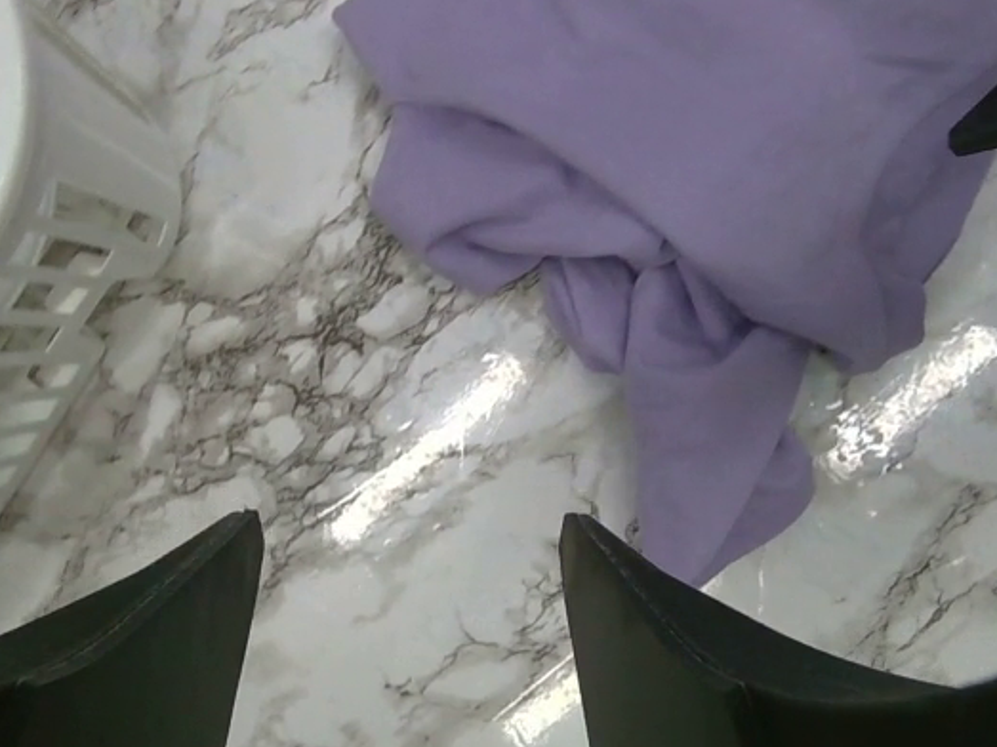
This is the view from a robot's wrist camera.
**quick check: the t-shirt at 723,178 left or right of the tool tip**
right

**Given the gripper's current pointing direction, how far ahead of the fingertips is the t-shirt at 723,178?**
20.4 cm

